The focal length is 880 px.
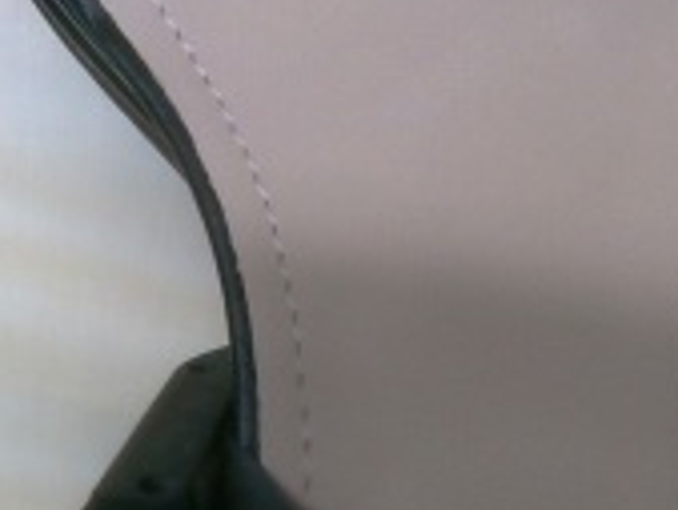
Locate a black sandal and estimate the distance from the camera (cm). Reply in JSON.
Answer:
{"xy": [487, 162], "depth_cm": 7.0}

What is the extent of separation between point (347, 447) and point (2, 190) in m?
0.114

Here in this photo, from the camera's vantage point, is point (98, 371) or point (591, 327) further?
point (98, 371)

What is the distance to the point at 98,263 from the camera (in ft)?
0.524

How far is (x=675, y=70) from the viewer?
0.227 ft

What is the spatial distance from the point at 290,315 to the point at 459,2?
0.092 feet

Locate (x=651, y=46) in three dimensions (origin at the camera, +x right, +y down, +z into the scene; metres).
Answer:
(0.025, -0.016, 0.069)

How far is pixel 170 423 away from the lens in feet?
0.249

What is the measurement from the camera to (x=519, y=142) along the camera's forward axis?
7.0 cm

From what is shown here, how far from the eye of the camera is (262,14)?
0.239 feet

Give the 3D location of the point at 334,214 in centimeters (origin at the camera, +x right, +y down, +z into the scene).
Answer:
(0.0, -0.3, 7.1)

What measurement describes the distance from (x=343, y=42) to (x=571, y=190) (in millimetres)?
22

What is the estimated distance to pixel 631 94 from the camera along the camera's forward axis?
2.72 inches

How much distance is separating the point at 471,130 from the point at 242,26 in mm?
20

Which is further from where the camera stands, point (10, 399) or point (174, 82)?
point (10, 399)

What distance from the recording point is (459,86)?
70mm

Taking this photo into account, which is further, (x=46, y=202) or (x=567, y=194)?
(x=46, y=202)

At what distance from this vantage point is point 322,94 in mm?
71
